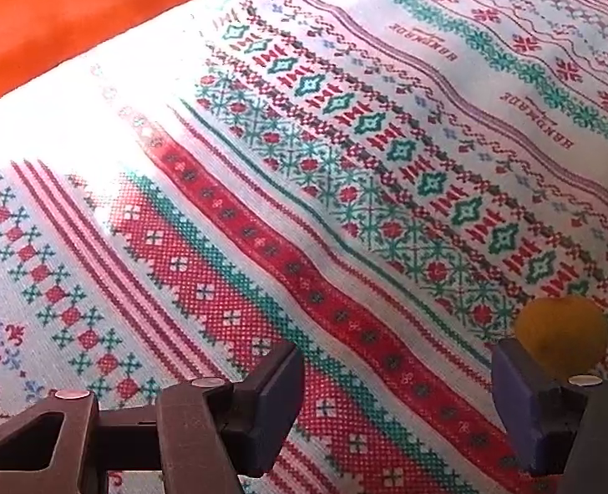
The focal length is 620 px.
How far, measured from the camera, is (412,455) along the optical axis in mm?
174

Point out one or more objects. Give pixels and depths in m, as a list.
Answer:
- tablecloth (318, 129): 0.247 m

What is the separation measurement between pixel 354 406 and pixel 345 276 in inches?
1.84

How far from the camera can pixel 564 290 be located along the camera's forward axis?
206mm

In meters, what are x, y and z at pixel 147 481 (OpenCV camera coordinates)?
(-0.047, 0.067, 0.167)

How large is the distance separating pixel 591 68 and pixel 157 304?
0.795ft

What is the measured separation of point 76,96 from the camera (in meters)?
0.251

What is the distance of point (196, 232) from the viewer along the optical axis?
8.68 inches

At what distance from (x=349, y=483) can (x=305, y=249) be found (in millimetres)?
81

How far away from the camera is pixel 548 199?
23.2cm

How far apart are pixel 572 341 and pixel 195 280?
4.84 inches

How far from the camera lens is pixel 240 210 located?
227mm

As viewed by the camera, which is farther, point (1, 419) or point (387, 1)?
point (387, 1)

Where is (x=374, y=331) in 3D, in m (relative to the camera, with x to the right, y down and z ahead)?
(0.022, 0.027, 0.197)

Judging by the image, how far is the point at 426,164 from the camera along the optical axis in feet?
0.789

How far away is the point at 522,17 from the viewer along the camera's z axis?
1.017 feet

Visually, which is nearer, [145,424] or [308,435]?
[145,424]

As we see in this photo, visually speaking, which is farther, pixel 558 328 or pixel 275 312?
pixel 275 312
